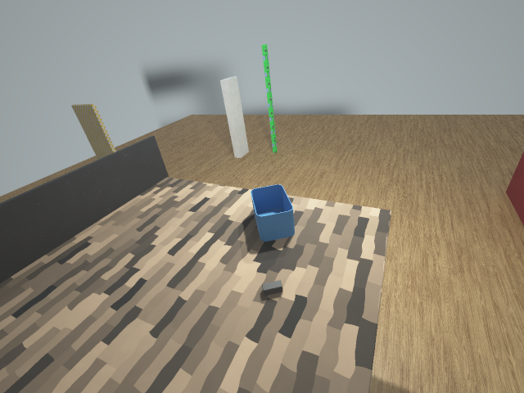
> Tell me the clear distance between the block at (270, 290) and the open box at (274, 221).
approx. 19cm
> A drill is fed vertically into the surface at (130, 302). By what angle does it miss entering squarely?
approx. 0°
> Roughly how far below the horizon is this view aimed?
approx. 31°
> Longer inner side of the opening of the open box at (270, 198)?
approx. 19cm
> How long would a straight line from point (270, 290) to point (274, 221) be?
approx. 23cm
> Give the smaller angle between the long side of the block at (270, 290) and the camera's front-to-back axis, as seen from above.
approx. 85°
